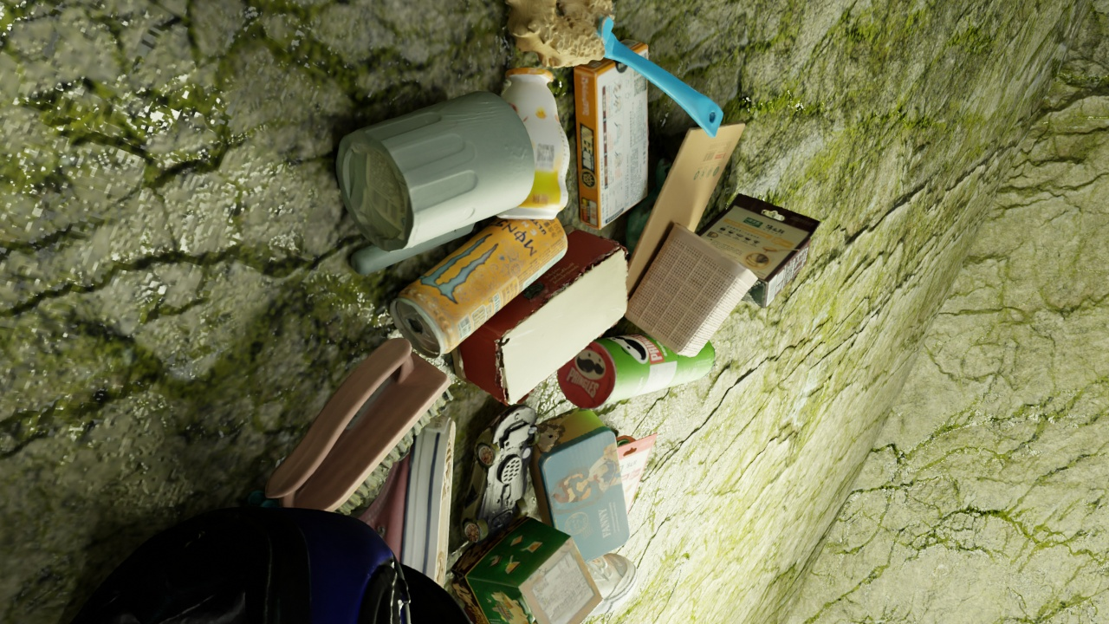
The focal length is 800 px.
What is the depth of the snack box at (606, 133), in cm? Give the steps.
Edges: (604, 59), (609, 223)
Actual span across the line of sight ≈ 14.7 cm
Span in the image = √((609 - 604)² + (223 - 59)²) = 164 px
Depth = focal length · actual span / span in the image = 800 · 14.7 / 164 = 71.7 cm
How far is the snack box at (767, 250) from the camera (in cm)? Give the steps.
Edges: (818, 221), (749, 294)
Actual span across the line of sight ≈ 11.9 cm
Span in the image = √((818 - 749)² + (294 - 221)²) = 100 px
Depth = focal length · actual span / span in the image = 800 · 11.9 / 100 = 95.2 cm
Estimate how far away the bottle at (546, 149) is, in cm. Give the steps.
Edges: (537, 68), (533, 219)
Actual span across the line of sight ≈ 11.2 cm
Span in the image = √((537 - 533)² + (219 - 68)²) = 151 px
Depth = focal length · actual span / span in the image = 800 · 11.2 / 151 = 59.3 cm
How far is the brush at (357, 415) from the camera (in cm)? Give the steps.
Edges: (417, 354), (287, 507)
Actual span across the line of sight ≈ 14.5 cm
Span in the image = √((417 - 287)² + (507 - 354)²) = 201 px
Depth = focal length · actual span / span in the image = 800 · 14.5 / 201 = 57.7 cm
